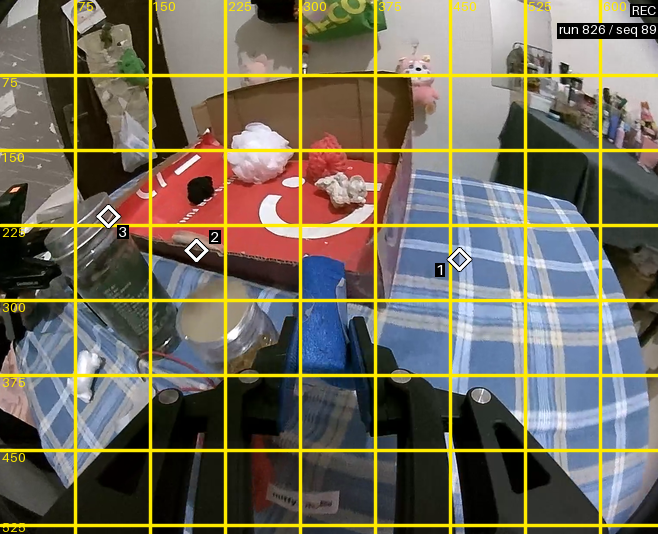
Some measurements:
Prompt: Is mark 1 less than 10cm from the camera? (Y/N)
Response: N.

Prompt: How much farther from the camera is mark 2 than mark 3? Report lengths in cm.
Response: 8.6

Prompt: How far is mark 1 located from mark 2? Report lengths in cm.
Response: 22.8

